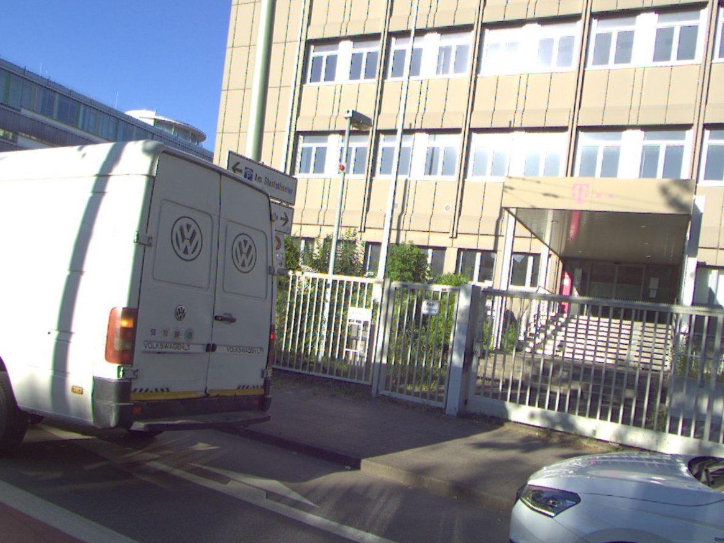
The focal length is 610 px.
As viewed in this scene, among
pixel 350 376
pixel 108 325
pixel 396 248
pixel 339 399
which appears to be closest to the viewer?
pixel 108 325

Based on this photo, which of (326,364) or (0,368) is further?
(326,364)

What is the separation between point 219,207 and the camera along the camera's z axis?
5.31m

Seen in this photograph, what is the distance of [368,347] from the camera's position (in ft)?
35.4

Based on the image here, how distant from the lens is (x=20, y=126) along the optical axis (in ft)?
215

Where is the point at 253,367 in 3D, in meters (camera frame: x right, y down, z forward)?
(-1.01, 0.86, 5.66)

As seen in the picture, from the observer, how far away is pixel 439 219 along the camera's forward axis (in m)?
28.4

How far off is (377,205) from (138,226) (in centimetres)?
2575

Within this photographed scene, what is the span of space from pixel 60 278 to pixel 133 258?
71cm

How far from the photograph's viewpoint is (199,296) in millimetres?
5039

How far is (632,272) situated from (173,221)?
23.7 m

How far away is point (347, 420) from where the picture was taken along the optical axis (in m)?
8.38

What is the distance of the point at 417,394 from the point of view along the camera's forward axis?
1109cm

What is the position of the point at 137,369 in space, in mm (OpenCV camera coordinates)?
(-1665, 703, 4517)

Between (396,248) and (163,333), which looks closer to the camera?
(163,333)

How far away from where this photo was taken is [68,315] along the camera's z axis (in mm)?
4624

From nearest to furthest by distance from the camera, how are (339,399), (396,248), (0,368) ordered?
(0,368), (339,399), (396,248)

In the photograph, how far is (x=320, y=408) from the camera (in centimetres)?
907

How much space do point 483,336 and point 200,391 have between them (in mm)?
5634

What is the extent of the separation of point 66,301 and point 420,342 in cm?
1025

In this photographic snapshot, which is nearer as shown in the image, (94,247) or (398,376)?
(94,247)

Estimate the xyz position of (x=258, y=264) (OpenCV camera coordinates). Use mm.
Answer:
(-964, -55, 5739)

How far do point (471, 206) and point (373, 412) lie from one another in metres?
19.9
